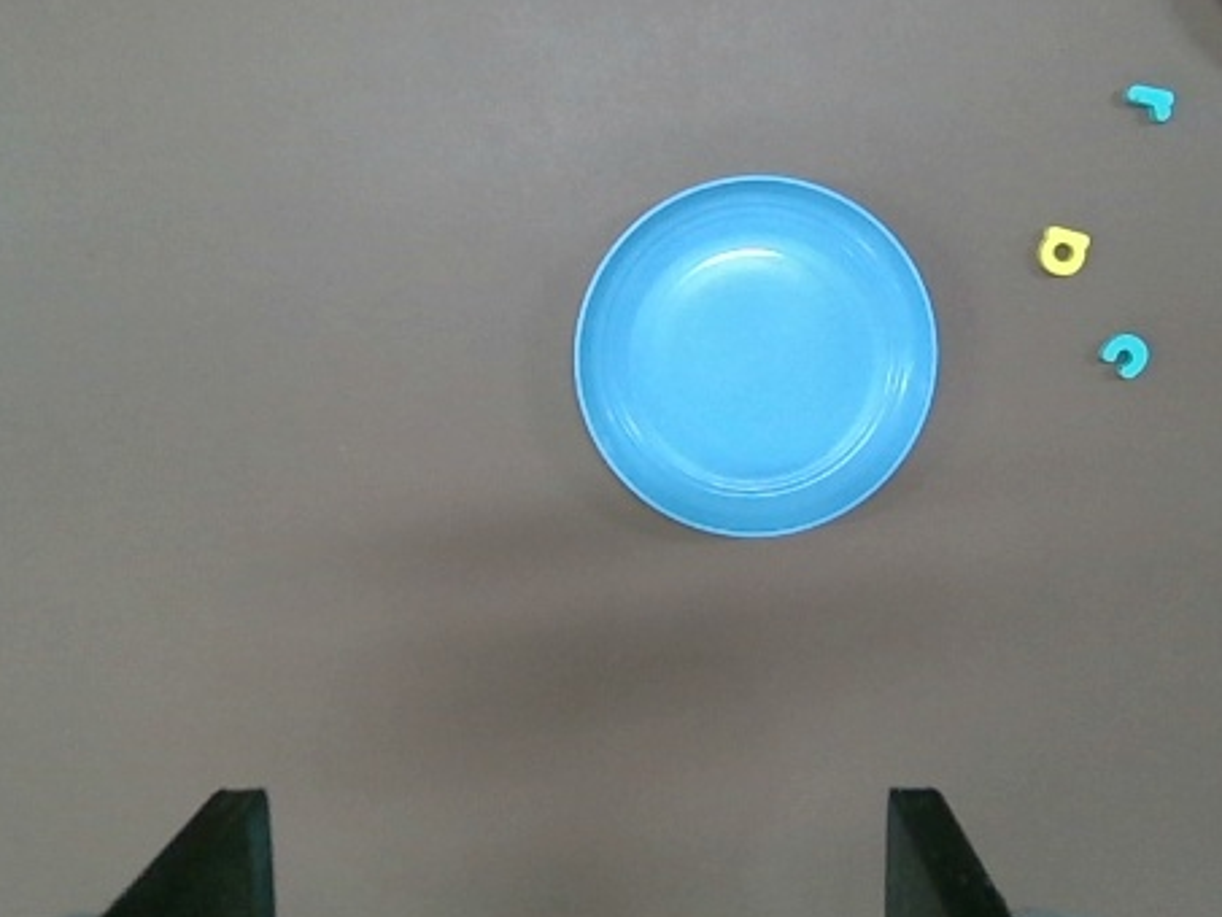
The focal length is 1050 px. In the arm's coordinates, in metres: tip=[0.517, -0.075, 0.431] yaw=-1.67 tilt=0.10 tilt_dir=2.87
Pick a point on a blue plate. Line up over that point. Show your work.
Blue plate: pixel (756, 351)
Spot straight below the gripper: (642, 385)
Error right in the image ≈ 0.065 m
Error up in the image ≈ 0.016 m
Image right, in the arm's axes = (cos(yaw), sin(yaw)) = (cos(-1.67), sin(-1.67)) = (-0.099, -0.995)
Image up, in the arm's axes = (-sin(yaw), cos(yaw)) = (0.995, -0.099)
Move = error right × image right + error up × image up = 0.065 × (-0.099, -0.995) + 0.016 × (0.995, -0.099) = (0.009, -0.066) m
Target = tip + move = (0.517, -0.075) + (0.009, -0.066) = (0.526, -0.141) m
Length of the move = √(0.009² + (-0.066)²) = 0.067 m
Lined up already (within 0.02 m)? 0.067 ≥ 0.02, so no
